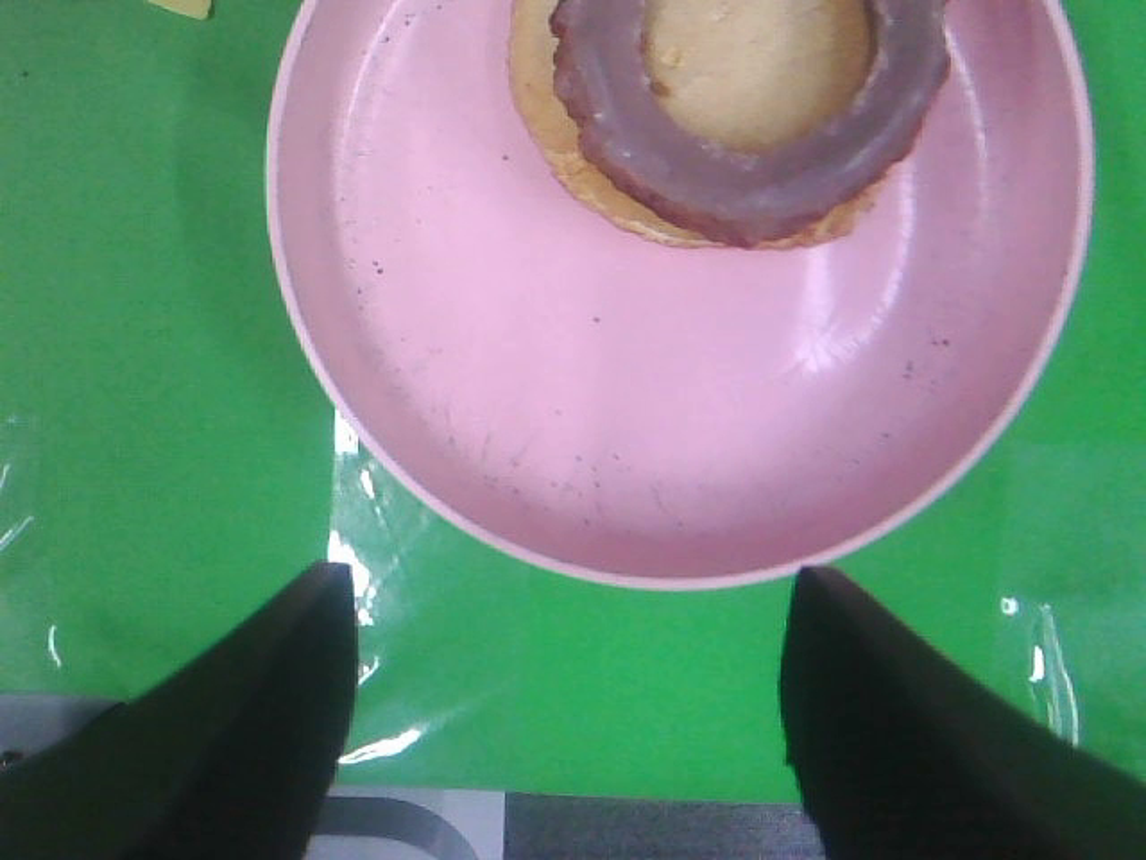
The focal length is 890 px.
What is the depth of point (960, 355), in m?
0.253
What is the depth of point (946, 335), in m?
0.255
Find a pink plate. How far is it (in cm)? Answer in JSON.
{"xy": [627, 411], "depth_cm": 25.8}
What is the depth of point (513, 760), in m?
0.269
